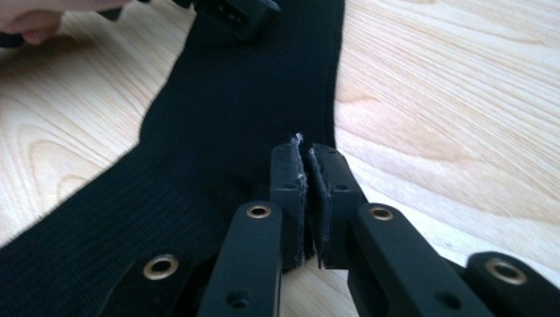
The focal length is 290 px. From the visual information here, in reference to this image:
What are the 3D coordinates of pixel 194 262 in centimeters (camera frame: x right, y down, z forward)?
(-1.8, 2.2, 6.2)

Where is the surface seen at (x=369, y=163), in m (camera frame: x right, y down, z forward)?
(0.039, 0.002, 0.126)

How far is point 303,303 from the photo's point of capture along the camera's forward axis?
9.9cm

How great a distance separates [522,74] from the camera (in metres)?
0.149

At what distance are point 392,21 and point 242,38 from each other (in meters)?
0.094

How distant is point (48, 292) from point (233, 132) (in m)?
0.088

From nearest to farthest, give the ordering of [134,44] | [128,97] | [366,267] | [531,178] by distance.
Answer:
[366,267] < [531,178] < [128,97] < [134,44]

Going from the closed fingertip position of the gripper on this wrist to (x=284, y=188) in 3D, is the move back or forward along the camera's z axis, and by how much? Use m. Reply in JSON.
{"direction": "back", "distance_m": 0.036}

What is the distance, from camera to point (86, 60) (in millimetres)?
167

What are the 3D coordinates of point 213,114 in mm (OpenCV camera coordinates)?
(-31, -20, 133)

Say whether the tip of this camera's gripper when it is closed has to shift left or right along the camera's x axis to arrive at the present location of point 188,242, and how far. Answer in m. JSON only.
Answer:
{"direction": "left", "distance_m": 0.038}

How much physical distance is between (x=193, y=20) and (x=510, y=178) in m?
0.189

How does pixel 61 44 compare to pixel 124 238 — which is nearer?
pixel 124 238

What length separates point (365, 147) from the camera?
0.426 feet

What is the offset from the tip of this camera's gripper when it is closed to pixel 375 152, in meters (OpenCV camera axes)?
(0.034, -0.009, 0.016)

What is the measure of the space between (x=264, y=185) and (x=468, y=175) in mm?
87

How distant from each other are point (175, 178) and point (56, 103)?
9.9cm

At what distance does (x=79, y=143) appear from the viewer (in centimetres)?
13.7

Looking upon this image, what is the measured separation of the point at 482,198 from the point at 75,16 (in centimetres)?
25.6

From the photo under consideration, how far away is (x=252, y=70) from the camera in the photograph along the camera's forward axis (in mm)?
153

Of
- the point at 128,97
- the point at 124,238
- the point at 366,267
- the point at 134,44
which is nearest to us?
the point at 366,267

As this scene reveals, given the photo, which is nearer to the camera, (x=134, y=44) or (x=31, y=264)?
(x=31, y=264)

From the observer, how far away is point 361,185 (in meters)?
0.120

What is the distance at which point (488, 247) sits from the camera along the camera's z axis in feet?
0.347

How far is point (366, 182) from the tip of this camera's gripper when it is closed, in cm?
2.9

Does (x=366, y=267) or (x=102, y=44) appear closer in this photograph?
(x=366, y=267)

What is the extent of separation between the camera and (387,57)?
0.159 m
